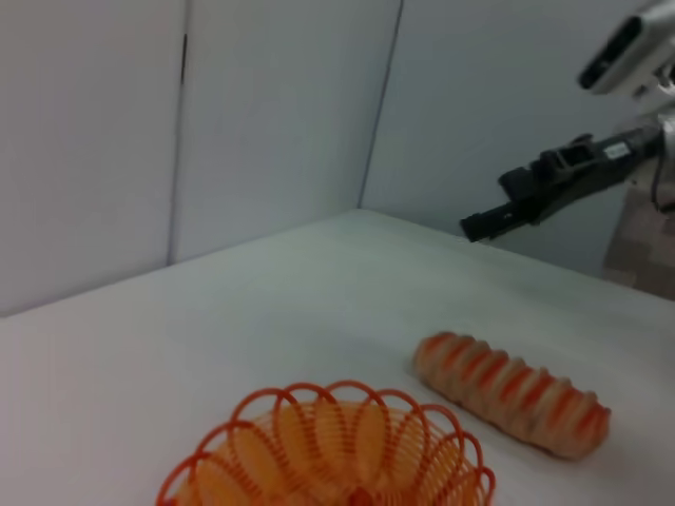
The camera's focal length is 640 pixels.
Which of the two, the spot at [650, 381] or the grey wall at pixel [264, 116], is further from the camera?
the grey wall at pixel [264, 116]
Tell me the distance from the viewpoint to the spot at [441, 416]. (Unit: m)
about 0.448 m
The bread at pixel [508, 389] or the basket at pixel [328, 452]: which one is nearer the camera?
the basket
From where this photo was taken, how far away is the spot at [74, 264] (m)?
about 0.519 m
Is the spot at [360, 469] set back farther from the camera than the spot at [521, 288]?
no
